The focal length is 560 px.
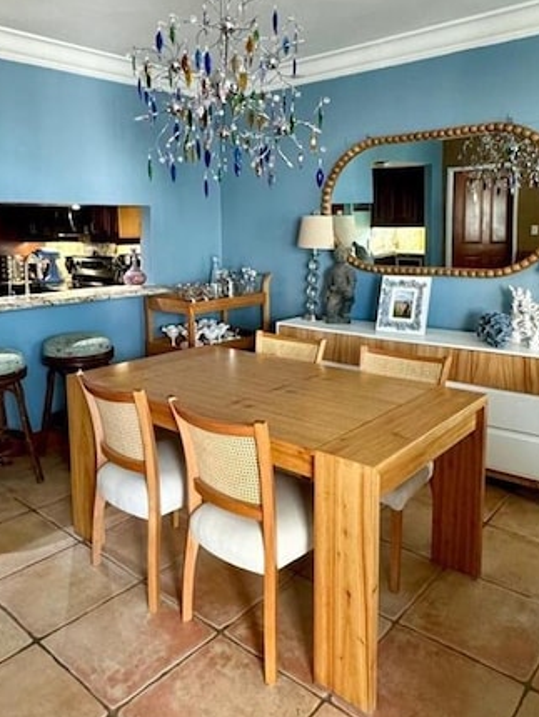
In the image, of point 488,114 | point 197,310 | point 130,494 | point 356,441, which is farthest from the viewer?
point 197,310

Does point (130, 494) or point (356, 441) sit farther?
point (130, 494)

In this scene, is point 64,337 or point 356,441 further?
point 64,337

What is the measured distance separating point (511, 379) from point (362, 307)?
3.93ft

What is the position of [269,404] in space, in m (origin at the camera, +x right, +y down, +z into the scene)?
(0.00, 0.15, 2.13)

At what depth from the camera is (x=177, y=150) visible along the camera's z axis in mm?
3764

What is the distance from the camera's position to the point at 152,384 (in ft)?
7.75

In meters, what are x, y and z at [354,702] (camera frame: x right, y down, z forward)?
(0.25, 1.01, 1.79)

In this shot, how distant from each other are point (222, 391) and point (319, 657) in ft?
3.21

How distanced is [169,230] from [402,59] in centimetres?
200

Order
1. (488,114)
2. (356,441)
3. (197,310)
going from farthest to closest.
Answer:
(197,310) → (488,114) → (356,441)

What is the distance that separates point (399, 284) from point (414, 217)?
43 cm

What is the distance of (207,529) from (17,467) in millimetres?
1983

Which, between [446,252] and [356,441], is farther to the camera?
[446,252]

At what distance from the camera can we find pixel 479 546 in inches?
93.6

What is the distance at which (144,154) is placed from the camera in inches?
150

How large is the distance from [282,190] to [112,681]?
3.20 m

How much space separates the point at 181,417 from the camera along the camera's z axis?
183cm

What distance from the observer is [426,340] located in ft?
10.5

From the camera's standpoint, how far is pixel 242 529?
186 cm

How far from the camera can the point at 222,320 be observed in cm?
439

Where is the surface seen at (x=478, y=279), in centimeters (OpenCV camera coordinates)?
(123, -50, 330)

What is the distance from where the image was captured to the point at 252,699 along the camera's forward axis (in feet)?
5.95
